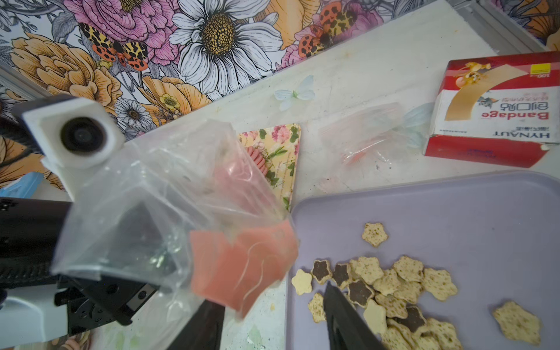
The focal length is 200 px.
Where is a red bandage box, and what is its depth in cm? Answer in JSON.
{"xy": [496, 108], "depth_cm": 23.6}
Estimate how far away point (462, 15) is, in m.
0.39
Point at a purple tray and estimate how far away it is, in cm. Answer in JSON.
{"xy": [479, 226], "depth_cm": 22.4}
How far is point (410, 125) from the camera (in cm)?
31.4
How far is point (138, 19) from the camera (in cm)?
49.6
